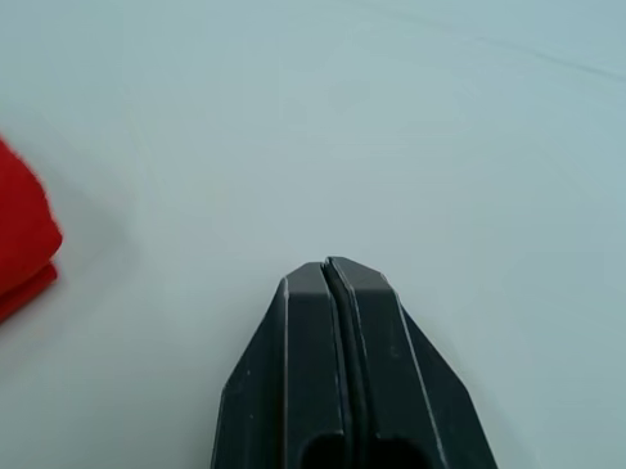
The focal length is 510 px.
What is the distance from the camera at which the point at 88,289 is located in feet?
0.332

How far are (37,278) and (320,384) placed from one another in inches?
2.74

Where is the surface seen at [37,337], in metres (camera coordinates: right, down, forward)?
(-0.055, 0.020, 0.096)

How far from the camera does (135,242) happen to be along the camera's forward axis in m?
0.112

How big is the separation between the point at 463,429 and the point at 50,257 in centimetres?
8.3

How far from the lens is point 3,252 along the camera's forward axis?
91 millimetres

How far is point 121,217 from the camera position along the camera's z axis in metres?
0.117

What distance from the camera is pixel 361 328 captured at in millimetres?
66

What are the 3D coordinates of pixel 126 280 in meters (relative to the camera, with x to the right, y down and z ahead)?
(-0.040, 0.010, 0.105)

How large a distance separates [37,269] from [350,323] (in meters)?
0.066

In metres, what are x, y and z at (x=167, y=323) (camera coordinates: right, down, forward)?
(-0.030, 0.018, 0.100)

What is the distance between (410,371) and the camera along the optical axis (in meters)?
0.062

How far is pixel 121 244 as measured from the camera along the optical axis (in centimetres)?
11.1

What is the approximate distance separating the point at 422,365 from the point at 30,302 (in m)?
0.078

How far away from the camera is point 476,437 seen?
5.8 centimetres

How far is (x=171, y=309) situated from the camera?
0.102 m
